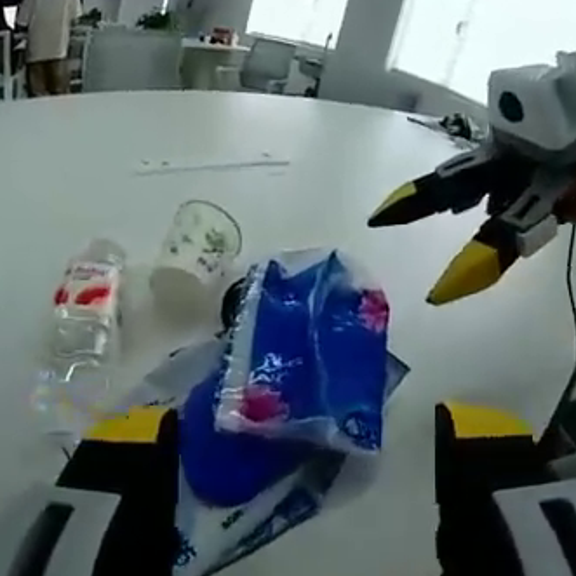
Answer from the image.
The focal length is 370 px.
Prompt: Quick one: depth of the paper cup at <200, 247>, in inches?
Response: 11.3 inches

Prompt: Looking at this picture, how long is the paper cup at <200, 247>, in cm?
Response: 9.6 centimetres

